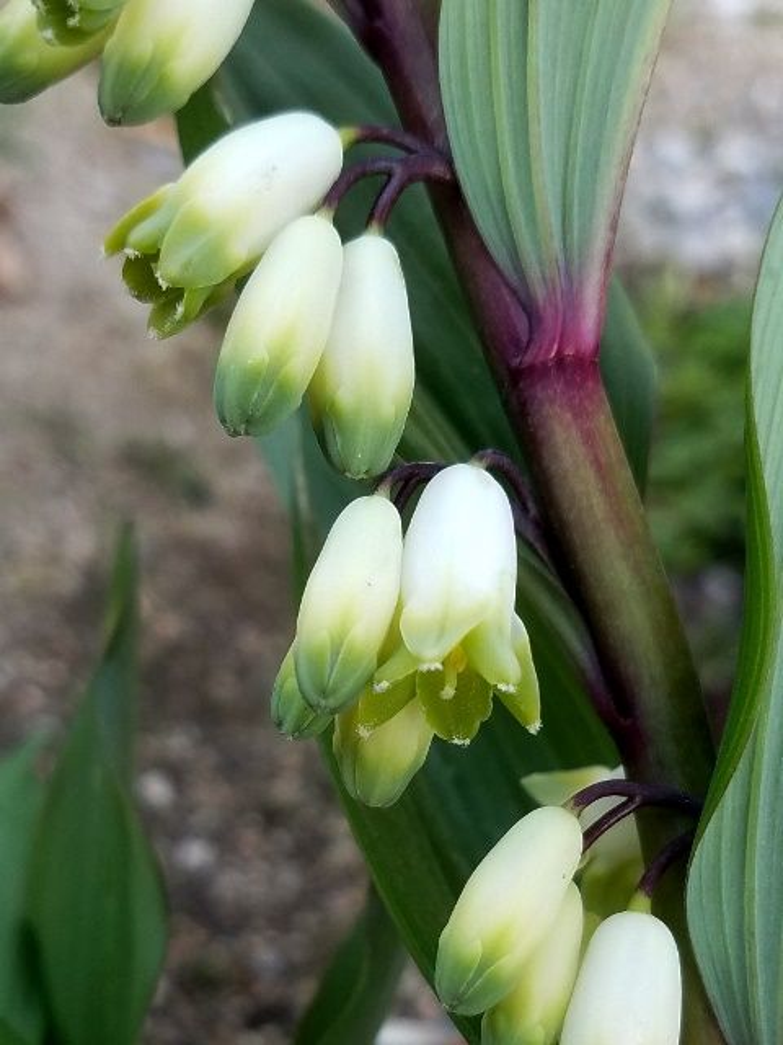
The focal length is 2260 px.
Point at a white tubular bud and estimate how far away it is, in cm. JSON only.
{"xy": [364, 361], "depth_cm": 15.8}
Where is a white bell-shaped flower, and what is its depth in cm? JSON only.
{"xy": [464, 608], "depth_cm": 15.5}
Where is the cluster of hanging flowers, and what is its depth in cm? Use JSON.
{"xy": [284, 293], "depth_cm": 15.8}
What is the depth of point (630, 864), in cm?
17.9
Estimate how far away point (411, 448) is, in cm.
18.8
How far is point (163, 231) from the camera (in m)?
0.16
